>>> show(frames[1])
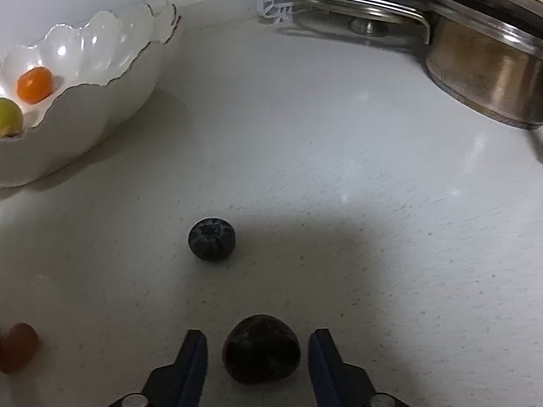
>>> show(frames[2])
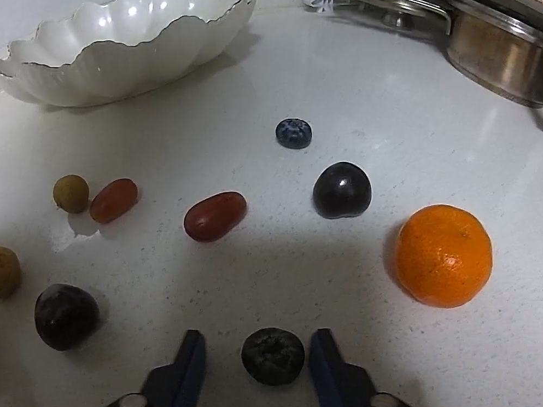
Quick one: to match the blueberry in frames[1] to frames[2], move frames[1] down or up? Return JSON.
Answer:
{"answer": "down"}
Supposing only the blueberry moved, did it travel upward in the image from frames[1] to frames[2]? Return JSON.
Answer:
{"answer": "no"}
